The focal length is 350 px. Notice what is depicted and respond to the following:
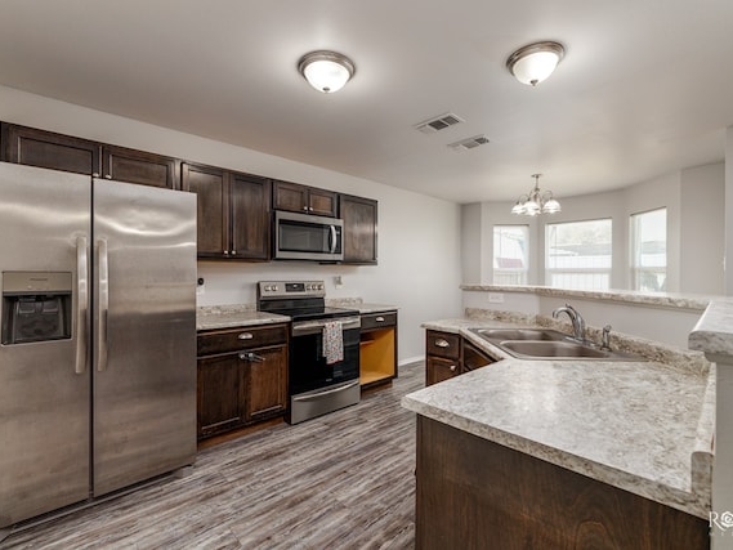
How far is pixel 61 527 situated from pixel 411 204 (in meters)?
4.77

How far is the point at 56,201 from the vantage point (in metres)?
1.83

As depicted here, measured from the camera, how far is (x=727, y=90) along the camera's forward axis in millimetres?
2345

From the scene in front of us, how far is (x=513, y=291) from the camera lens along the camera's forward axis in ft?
9.40

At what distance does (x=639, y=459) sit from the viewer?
0.78 metres

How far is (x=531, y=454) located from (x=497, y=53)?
202 centimetres

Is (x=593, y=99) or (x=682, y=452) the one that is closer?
(x=682, y=452)

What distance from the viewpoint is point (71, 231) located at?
1876 millimetres

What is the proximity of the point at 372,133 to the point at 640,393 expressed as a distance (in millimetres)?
2649

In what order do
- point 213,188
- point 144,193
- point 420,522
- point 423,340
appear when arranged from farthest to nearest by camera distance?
point 423,340, point 213,188, point 144,193, point 420,522

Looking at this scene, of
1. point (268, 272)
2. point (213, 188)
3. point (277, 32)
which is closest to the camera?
point (277, 32)

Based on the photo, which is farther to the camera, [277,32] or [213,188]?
[213,188]

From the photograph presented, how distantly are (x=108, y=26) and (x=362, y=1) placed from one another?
1.29 metres

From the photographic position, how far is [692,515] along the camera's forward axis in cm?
70

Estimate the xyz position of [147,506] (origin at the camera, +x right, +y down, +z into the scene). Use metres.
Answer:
(-1.23, 1.30, 1.97)

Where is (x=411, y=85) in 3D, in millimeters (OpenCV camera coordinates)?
(295, -1242, 2305)

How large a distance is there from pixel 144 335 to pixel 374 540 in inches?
67.4

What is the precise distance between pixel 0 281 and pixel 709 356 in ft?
8.54

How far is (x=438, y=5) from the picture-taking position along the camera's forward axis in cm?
161

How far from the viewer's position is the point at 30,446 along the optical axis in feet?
5.79

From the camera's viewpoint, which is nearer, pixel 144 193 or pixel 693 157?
pixel 144 193

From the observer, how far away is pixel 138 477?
82.2 inches

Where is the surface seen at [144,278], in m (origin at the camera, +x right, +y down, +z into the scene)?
(-1.34, 0.02, 2.12)
